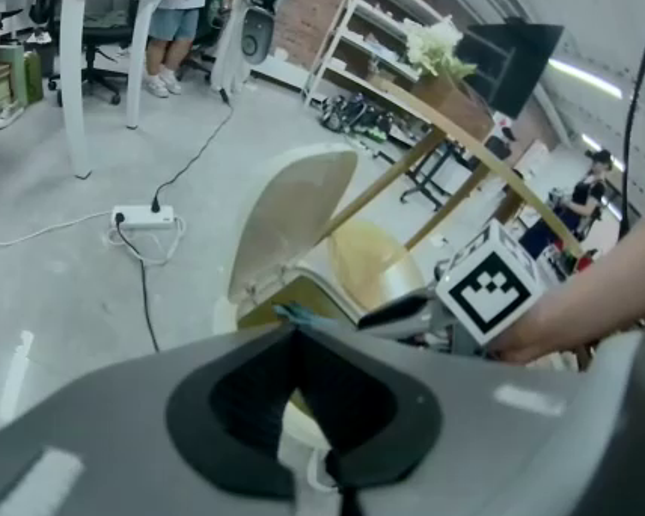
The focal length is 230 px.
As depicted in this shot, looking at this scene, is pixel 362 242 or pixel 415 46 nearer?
pixel 415 46

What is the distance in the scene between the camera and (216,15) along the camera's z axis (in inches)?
49.06

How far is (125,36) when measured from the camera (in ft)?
2.092

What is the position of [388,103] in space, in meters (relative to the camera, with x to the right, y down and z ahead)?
(1.085, -2.315, 2.959)

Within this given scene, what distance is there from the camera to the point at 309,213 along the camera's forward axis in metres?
0.278

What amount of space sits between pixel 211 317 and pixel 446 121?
2.393 feet

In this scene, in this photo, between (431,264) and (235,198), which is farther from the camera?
(431,264)

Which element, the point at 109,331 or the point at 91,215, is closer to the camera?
the point at 109,331

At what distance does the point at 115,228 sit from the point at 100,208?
13.3 cm

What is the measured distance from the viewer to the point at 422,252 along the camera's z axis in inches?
59.30

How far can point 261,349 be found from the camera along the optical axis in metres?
0.085

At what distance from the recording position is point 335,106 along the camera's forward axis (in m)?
2.070

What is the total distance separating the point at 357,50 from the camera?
7.337 ft

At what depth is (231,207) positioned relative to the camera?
92.5 centimetres

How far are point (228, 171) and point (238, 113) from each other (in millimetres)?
865

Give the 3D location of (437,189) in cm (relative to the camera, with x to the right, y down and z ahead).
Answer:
(150.7, -82.9, 272.7)

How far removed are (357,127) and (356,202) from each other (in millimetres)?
2386
